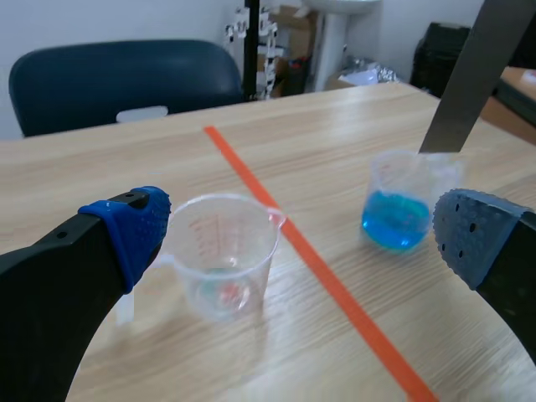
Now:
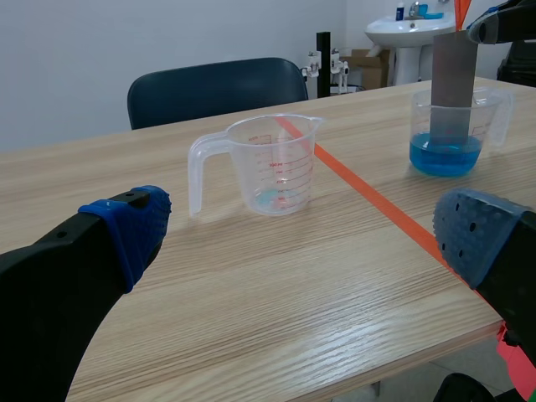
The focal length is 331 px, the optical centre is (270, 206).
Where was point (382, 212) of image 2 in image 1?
[341, 307]
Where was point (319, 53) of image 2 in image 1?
[247, 10]
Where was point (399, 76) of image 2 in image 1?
[327, 43]
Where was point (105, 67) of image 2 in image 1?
out of view
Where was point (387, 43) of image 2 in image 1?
[317, 7]
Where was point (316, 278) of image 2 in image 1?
out of view
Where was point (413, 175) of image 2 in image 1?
[365, 244]
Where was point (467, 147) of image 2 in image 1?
[422, 224]
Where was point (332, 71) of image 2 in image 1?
[261, 33]
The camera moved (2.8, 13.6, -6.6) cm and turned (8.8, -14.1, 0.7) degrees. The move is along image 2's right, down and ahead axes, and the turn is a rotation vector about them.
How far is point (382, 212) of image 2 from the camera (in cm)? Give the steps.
Same point in image 1: (341, 307)
Lens distortion: small
With the camera's turn undone = (341, 307) rotated by (-8.8, 14.1, -0.7) degrees = (443, 377)
Parallax in y = 377 - 212 = 165 px
Pixels from centre = 377 - 206 = 171 px
Depth = (focal length * move down - pixels from centre * move ahead) / parallax = (331 * 13.6 - 171 * (-6.6)) / 165 = (4501.6 - (-1128.6)) / 165 = 5630.2 / 165 = 34.1 cm
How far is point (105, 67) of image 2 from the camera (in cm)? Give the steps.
Same point in image 1: out of view, so can't triangulate
Depth by eye: about 166.6 cm
